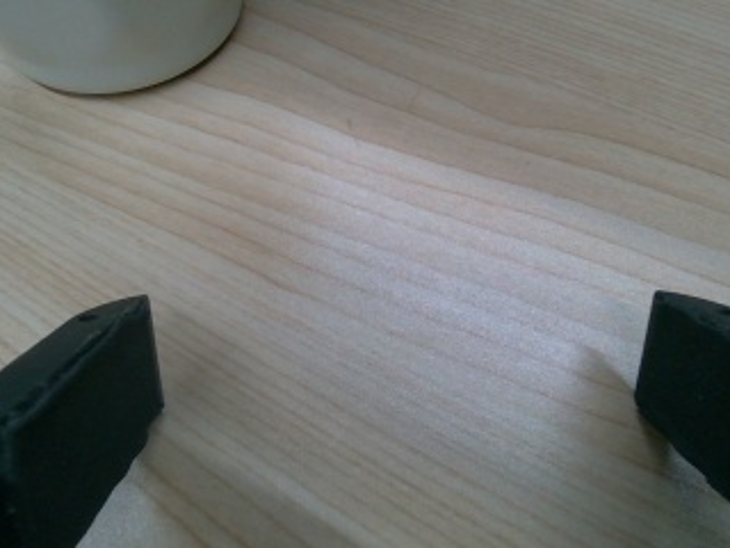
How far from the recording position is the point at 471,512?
8.6cm

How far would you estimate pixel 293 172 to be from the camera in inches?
4.69

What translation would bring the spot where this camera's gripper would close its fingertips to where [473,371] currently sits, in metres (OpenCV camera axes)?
(0.015, 0.013, -0.015)

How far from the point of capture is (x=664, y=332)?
0.077m

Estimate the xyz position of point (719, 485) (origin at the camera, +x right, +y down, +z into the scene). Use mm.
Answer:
(49, 29, 69)

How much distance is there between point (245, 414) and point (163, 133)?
0.245 feet

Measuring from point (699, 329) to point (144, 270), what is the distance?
0.334ft

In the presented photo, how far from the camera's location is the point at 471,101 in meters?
0.131

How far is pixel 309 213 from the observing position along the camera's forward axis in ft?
0.373

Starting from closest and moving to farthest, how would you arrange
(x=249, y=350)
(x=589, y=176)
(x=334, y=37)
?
(x=249, y=350) → (x=589, y=176) → (x=334, y=37)

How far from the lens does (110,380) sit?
0.216 feet

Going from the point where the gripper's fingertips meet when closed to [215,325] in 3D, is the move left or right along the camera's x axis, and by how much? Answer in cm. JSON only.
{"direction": "left", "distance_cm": 3.7}

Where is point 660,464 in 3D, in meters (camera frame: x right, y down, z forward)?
(0.054, 0.035, 0.091)

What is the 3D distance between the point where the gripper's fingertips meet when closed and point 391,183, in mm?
28

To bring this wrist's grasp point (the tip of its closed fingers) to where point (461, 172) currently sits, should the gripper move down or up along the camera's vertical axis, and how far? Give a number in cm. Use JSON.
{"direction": "up", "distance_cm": 3.1}

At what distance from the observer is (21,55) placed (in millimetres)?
119

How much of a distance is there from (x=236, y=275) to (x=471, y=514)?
6.5 centimetres

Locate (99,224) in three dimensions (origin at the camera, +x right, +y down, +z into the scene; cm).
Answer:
(-6.1, -1.1, 11.1)

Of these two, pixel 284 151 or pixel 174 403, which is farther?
pixel 284 151

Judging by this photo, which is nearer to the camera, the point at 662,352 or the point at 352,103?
the point at 662,352

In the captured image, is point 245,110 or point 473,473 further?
point 245,110

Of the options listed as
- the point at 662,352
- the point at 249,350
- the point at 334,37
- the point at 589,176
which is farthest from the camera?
the point at 334,37

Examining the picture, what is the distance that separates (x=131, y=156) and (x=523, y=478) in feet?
0.369

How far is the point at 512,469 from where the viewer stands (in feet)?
0.294

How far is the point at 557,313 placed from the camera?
104 millimetres

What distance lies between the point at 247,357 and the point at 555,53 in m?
0.118

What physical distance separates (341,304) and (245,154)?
0.047 meters
